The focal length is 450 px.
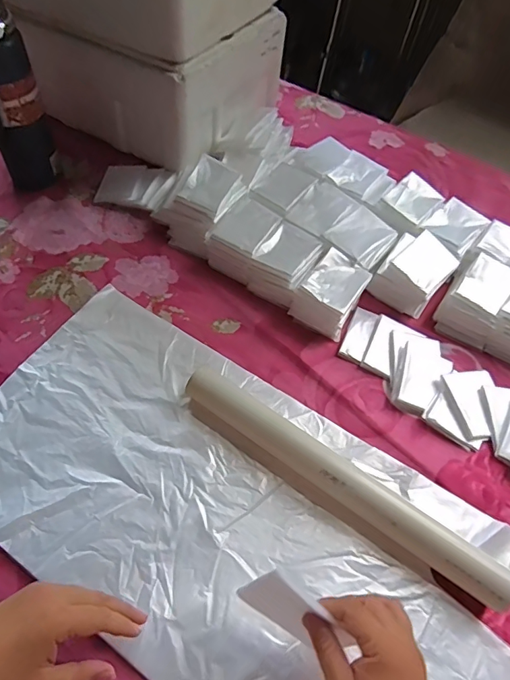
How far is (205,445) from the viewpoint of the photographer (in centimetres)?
46.8

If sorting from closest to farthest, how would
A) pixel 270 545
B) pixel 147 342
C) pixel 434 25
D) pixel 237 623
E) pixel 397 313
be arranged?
pixel 237 623, pixel 270 545, pixel 147 342, pixel 397 313, pixel 434 25

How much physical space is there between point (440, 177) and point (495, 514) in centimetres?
54.0

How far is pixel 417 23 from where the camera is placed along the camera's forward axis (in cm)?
160.8

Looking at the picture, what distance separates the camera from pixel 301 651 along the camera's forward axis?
36.3cm

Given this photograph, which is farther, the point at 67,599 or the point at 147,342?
the point at 147,342

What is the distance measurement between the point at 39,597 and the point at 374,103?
1905 mm

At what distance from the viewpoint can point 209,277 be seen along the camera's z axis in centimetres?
62.2

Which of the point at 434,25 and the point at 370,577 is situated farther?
the point at 434,25

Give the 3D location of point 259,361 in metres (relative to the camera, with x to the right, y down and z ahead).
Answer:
(0.005, 0.028, 0.547)

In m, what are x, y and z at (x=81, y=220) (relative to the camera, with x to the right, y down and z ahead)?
(-0.252, -0.170, 0.656)

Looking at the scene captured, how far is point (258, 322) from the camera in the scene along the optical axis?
58.3 cm

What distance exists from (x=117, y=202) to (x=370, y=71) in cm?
139.6

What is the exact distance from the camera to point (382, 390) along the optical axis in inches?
21.20

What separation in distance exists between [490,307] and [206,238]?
36.7 cm

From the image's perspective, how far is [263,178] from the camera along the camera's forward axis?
68.1cm

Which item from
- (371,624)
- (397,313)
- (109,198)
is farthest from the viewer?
(109,198)

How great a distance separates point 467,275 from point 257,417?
1.107ft

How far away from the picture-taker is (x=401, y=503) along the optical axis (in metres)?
0.415

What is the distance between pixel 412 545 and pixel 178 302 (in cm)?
39.3

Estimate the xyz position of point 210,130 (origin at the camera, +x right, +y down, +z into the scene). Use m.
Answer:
(-0.069, -0.309, 0.710)

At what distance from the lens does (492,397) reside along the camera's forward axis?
21.02 inches

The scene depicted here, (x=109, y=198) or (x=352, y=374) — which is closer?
(x=352, y=374)
